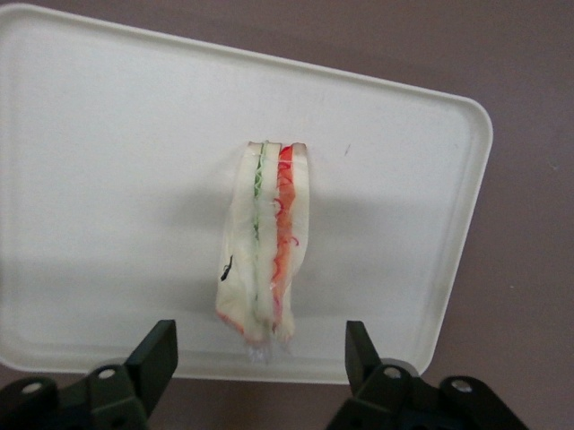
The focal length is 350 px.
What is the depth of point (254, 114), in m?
0.259
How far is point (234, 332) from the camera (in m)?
0.298
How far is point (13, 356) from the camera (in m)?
0.274
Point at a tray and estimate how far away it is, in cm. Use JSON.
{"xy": [130, 123], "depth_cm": 24.9}
